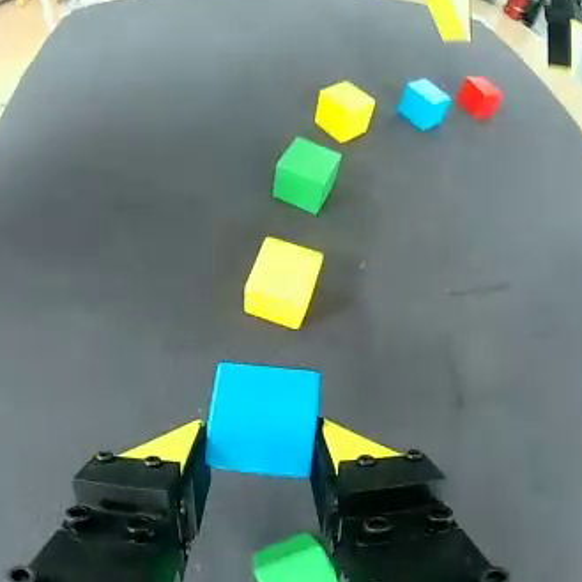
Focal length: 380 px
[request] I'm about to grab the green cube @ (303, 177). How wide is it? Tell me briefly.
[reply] Close to 3.3 centimetres.
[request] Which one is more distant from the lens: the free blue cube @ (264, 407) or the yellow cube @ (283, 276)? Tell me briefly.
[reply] The yellow cube, I'd say.
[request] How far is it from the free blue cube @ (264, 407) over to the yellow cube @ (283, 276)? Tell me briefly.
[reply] Estimated: 8.3 centimetres.
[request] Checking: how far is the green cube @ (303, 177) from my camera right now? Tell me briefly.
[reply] It's roughly 20.5 centimetres from the lens.
